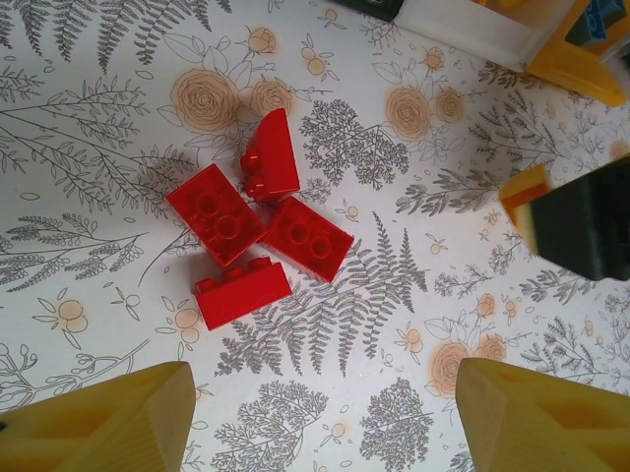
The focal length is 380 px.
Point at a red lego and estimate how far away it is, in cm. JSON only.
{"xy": [209, 204], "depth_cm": 20.7}
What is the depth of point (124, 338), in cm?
20.5
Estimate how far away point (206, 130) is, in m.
0.230
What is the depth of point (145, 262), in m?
0.212
